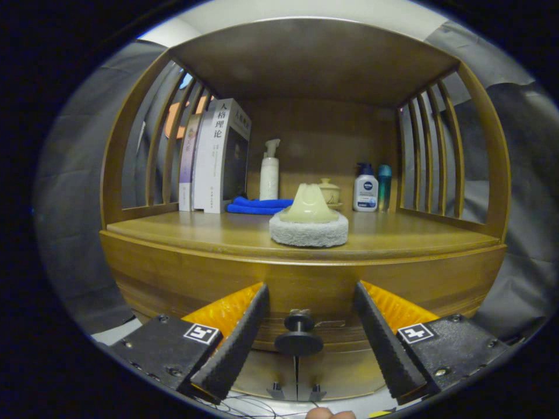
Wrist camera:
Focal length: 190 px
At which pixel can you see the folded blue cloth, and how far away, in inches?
(259,205), 13.9in
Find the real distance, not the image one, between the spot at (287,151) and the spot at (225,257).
15.9in
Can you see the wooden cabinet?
yes
